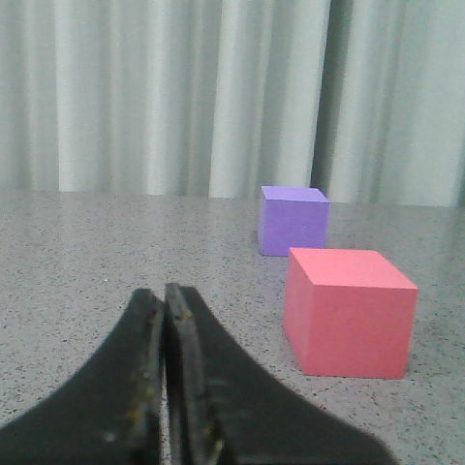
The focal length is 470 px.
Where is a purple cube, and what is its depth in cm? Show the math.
Location: (294, 219)
Endpoints: (259, 221), (327, 221)
Span in pixels = 327 - 259 = 68 px
True span ≈ 6.6 cm
Depth = focal length · true span / span in pixels = 470 · 6.6 / 68 = 45.6 cm
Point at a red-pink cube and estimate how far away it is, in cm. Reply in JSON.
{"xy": [348, 310], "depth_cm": 27.9}
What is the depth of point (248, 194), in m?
0.731
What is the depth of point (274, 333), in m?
0.336
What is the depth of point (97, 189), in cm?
74.6
